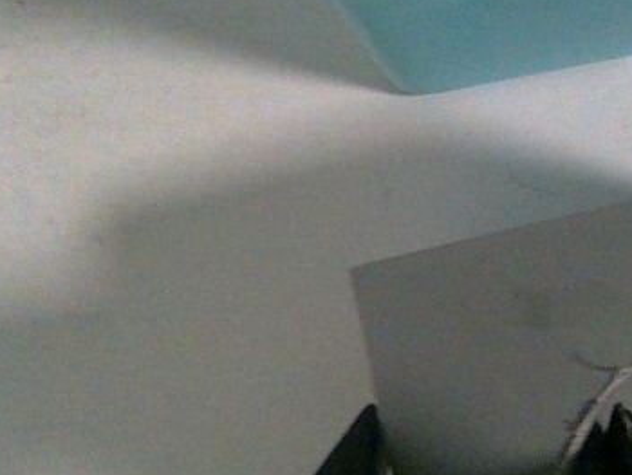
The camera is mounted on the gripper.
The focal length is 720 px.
What's the front-to-back distance from point column 602, row 60 to point column 161, row 91, relative to the camera?
Approx. 3.4 cm
camera-to-point column 127, row 76 minus camera-to-point column 519, row 170?
Approx. 4.0 cm
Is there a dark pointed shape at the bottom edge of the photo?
Yes, a dark pointed shape sticks up from the bottom edge.
Range to the spot located at column 562, row 340?
Approx. 9.1 cm
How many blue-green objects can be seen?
There is one blue-green object, partly in view.
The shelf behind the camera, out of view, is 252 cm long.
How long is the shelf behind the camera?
252 cm
Estimate the distance from the camera to point column 251, row 235.
Approx. 21.3 cm
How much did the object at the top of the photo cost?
I can't tell its price from the photo.
